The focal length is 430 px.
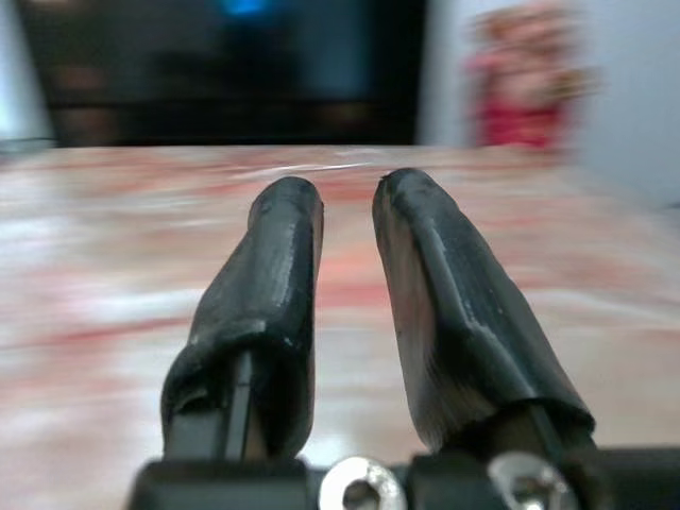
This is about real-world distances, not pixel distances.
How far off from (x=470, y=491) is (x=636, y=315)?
0.33m

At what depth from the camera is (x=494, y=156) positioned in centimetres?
85.8

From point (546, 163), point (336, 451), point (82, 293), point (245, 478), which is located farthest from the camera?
point (546, 163)

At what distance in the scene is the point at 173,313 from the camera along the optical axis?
31.0 cm

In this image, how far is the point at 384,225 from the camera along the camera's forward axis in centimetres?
9.1

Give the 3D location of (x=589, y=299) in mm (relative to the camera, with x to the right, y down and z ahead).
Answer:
(198, 37, 334)

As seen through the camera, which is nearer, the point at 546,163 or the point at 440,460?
the point at 440,460

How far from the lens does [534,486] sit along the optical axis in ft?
0.19

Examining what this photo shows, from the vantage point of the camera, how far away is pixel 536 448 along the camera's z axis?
64 millimetres

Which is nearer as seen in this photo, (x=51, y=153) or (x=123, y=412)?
(x=123, y=412)

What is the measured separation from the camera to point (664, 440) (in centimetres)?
21.4

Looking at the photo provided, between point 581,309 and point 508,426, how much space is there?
29.9cm

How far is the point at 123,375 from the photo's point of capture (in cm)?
25.2

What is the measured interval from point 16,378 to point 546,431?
29.1 centimetres

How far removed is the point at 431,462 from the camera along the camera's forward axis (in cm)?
6.1

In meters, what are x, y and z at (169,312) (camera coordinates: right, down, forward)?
(-0.123, 0.044, 0.311)

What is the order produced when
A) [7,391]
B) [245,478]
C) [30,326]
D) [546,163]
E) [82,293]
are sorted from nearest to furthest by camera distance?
[245,478] < [7,391] < [30,326] < [82,293] < [546,163]

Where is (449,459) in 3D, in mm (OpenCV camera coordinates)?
(16, 30, 61)

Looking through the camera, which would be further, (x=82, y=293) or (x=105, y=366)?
(x=82, y=293)

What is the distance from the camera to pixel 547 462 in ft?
0.20

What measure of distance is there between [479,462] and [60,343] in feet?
0.98
